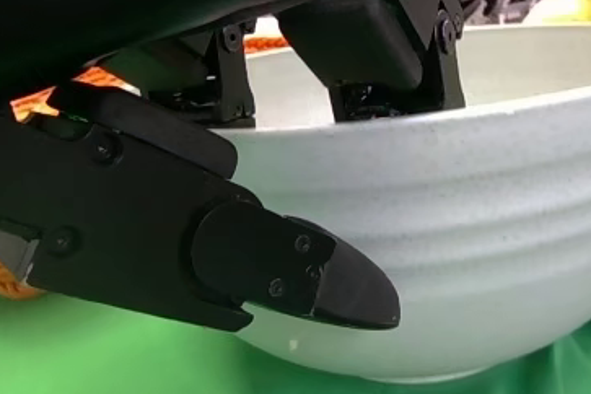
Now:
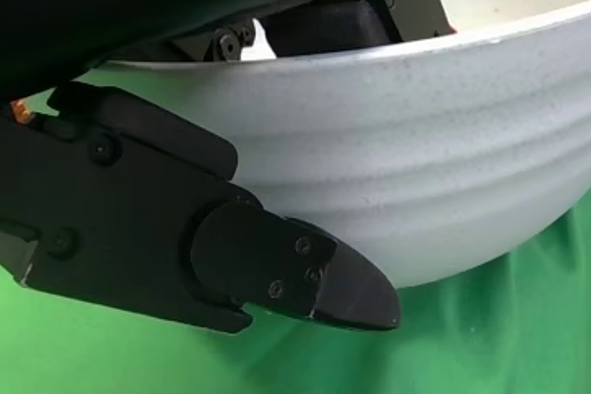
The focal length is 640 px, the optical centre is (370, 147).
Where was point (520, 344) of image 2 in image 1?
out of view
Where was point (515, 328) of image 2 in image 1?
out of view
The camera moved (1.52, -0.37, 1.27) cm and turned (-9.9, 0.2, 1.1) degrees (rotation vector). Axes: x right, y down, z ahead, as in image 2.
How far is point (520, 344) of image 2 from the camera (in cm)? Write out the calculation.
In image 1: out of view, so can't triangulate
Depth ≈ 17.3 cm
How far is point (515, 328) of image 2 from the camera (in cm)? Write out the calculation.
In image 1: out of view, so can't triangulate
Depth ≈ 17.6 cm
